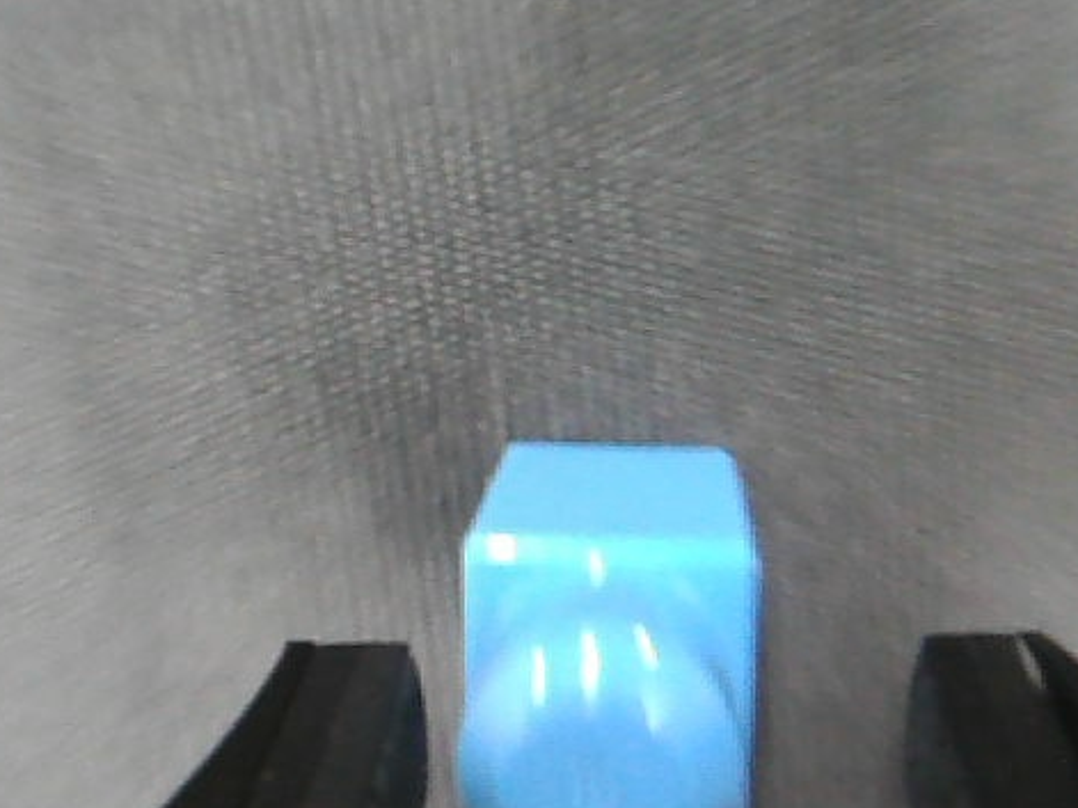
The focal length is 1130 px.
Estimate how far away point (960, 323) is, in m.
0.153
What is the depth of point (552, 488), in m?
0.137
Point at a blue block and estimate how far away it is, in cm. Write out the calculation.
Pixel: (612, 660)
Endpoints: (465, 670), (756, 677)
Size in the image = sqrt((756 - 465)^2 + (677 - 670)^2) = 291 px
True size ≈ 3.0 cm
Depth = focal length * true size / size in the image = 1130 * 3.0 / 291 = 11.6 cm
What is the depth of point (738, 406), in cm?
15.7
